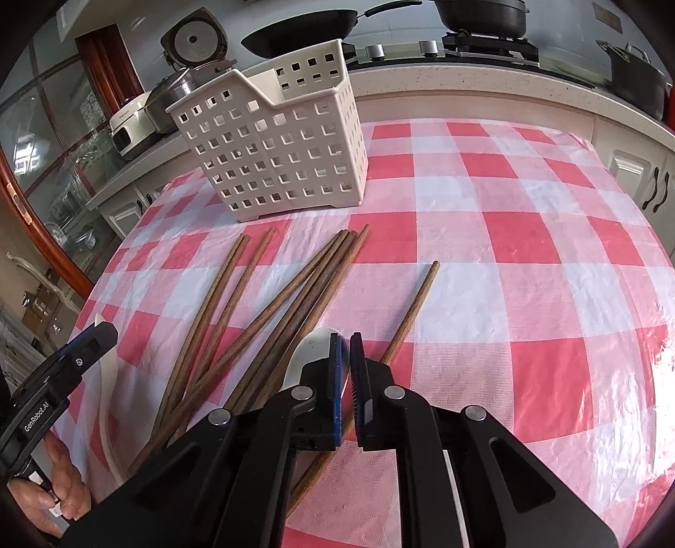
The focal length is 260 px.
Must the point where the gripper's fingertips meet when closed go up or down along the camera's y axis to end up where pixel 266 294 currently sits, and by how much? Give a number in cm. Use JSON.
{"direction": "up", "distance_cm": 2.5}

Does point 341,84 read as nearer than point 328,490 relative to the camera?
No

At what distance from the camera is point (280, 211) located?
0.246 metres

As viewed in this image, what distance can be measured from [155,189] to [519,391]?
83.8cm

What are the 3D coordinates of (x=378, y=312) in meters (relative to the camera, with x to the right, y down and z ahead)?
(0.024, 0.021, 0.157)

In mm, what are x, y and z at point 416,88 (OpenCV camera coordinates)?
(114, -280, 295)

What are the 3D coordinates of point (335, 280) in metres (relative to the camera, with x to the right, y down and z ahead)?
(-0.003, 0.001, 0.175)

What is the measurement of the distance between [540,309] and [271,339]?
172 mm

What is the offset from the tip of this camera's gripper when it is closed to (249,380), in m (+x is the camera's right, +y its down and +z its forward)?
(-0.056, 0.026, 0.015)

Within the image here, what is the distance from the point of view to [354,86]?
312mm

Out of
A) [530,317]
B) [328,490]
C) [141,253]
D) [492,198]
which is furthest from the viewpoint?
[141,253]

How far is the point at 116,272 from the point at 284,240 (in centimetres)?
32.7

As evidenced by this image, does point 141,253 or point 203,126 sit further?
point 141,253

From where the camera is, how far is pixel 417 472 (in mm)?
46

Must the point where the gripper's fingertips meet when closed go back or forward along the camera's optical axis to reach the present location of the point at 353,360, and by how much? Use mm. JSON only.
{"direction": "back", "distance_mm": 28}

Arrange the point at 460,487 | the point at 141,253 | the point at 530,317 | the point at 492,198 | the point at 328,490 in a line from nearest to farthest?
the point at 460,487 → the point at 328,490 → the point at 530,317 → the point at 492,198 → the point at 141,253

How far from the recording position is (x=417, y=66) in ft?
0.882

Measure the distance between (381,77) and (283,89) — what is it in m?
0.177

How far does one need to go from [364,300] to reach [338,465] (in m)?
0.100

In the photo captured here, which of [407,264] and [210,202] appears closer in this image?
[407,264]

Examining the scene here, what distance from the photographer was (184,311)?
0.203 meters

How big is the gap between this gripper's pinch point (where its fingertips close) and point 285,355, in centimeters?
3.9

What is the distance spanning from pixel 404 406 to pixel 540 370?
0.096 metres

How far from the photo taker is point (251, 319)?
178 millimetres

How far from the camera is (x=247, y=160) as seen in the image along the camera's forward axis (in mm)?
202

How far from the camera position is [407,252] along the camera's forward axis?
0.593ft

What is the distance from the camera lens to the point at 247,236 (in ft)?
0.781
